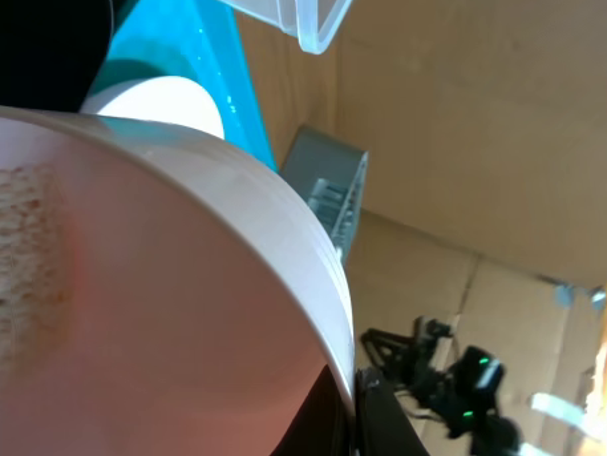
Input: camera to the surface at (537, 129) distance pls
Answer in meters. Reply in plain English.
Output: Seen from the camera, the surface at (537, 129) lies at a depth of 0.657 meters.
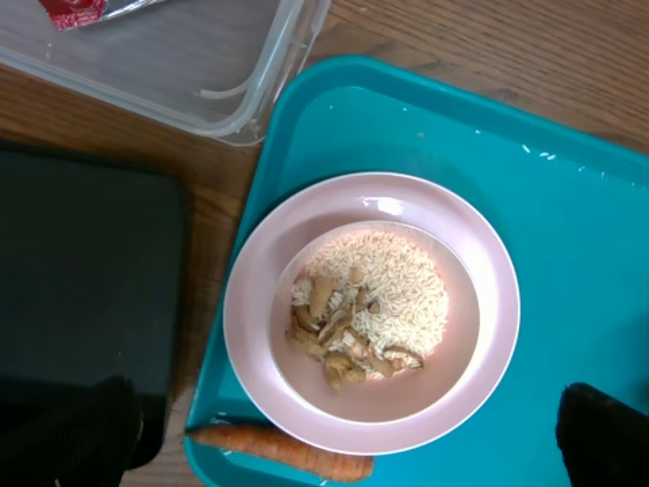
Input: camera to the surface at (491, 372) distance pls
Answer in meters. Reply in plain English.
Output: Seen from the camera, the surface at (491, 372) lies at a depth of 0.282 meters.
